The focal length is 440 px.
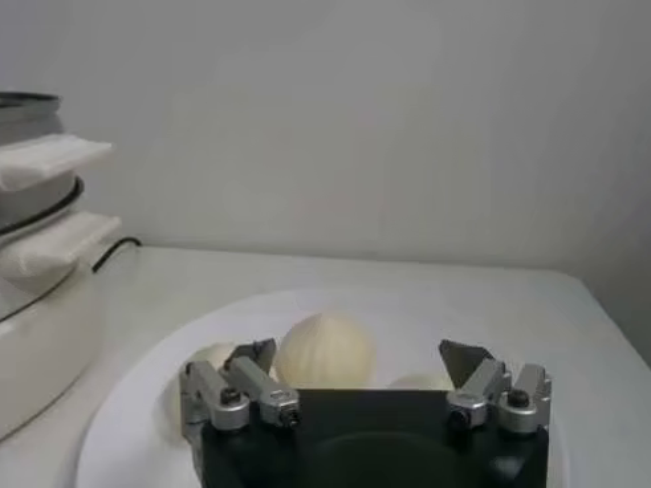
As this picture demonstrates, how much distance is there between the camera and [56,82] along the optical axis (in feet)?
1.762

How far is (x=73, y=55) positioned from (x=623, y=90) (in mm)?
625

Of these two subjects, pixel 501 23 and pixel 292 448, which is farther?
pixel 501 23

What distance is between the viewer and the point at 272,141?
531mm

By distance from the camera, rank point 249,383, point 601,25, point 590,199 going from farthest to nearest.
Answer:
1. point 590,199
2. point 601,25
3. point 249,383

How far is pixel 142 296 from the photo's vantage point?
519 mm

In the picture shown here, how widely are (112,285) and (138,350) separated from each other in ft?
0.525

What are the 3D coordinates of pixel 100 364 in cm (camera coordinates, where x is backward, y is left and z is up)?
(-40.2, 20.6, -11.0)

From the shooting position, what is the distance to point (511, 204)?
52.3 centimetres

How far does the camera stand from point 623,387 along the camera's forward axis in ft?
1.183

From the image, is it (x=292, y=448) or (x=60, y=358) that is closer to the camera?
(x=292, y=448)

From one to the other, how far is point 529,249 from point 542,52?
23.4 centimetres

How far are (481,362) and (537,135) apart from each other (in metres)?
0.395

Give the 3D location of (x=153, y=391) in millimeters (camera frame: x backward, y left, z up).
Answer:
(-346, 136, -117)

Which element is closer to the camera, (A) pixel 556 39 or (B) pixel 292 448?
(B) pixel 292 448

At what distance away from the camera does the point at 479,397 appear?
0.485 feet

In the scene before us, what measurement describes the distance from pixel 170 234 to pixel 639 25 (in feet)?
1.977

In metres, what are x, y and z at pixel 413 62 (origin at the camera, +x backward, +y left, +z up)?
(-0.463, -0.094, 0.194)

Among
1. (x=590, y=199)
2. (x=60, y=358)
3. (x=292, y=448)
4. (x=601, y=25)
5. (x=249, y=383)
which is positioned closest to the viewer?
(x=292, y=448)

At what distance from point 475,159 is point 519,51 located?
12.2 centimetres

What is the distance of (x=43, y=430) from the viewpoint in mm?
333

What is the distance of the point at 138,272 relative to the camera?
57.6cm

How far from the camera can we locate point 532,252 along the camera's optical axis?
0.549m
